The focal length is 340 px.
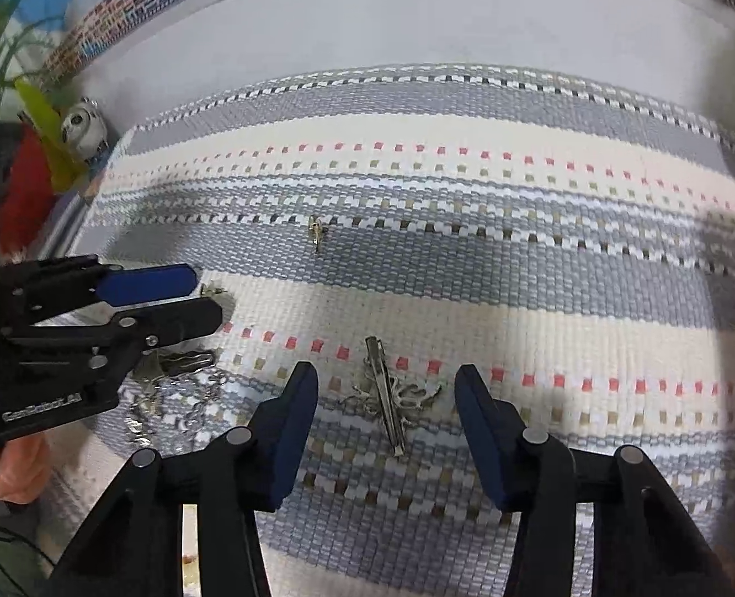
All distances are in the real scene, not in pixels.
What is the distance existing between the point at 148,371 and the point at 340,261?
0.122 metres

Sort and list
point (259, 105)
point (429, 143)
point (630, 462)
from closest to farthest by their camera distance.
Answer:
point (630, 462), point (429, 143), point (259, 105)

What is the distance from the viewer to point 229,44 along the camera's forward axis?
22.3 centimetres

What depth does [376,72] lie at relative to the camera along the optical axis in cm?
22.3

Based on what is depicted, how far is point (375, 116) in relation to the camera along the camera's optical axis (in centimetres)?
20.7

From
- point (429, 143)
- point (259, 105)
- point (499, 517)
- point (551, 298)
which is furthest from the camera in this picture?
point (259, 105)

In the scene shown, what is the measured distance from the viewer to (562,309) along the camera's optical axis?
5.21 inches

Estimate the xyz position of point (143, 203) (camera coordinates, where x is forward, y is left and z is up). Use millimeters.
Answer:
(241, 197, 80)

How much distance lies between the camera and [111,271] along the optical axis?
0.144 meters

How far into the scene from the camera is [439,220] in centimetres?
16.7

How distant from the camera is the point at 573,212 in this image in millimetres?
150

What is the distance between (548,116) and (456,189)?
0.092 m

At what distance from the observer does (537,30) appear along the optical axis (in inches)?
6.32

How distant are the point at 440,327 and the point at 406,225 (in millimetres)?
58

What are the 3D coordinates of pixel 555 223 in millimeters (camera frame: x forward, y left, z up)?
(150, -95, 37)

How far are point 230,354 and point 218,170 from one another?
0.480 feet

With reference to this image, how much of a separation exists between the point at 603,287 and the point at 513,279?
46mm

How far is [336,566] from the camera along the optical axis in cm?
10.5

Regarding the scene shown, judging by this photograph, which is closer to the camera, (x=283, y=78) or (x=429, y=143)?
(x=429, y=143)

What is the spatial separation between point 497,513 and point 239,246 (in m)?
0.187

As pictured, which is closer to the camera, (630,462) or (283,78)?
(630,462)

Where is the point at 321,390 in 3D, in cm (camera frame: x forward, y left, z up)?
(14.0, 1.9, -3.9)

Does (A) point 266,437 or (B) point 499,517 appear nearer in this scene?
(A) point 266,437
